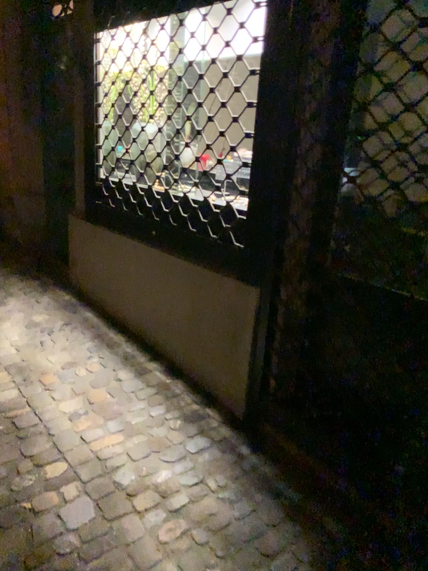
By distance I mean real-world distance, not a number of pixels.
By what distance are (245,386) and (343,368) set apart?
48 centimetres

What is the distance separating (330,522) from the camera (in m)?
1.69

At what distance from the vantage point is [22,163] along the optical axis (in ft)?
14.1

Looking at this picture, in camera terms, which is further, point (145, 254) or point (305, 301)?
point (145, 254)

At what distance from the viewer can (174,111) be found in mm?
2367

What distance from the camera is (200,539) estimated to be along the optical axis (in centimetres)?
157

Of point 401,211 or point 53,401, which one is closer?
point 401,211

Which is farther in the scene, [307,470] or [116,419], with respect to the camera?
[116,419]

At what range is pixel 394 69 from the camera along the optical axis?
4.84ft

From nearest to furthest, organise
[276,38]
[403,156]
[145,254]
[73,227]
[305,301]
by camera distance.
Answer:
[403,156] < [276,38] < [305,301] < [145,254] < [73,227]

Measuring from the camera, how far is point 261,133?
1.92 meters

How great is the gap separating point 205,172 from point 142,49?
2.69ft

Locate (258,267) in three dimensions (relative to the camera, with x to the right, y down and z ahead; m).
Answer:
(0.20, -0.05, 2.04)

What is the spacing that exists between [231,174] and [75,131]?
1602mm

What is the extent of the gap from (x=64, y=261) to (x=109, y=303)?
990 mm

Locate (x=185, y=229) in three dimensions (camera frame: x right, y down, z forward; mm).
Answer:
(-146, -257, 2441)

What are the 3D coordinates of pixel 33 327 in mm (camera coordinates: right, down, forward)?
(-1093, 296, 2857)

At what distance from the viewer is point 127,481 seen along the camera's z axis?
5.85ft

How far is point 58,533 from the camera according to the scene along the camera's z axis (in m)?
1.55

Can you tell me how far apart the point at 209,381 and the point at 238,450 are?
448 mm

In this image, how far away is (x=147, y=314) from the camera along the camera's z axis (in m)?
2.77

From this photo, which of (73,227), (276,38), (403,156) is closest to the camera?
(403,156)

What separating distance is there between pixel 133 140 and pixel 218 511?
195 centimetres
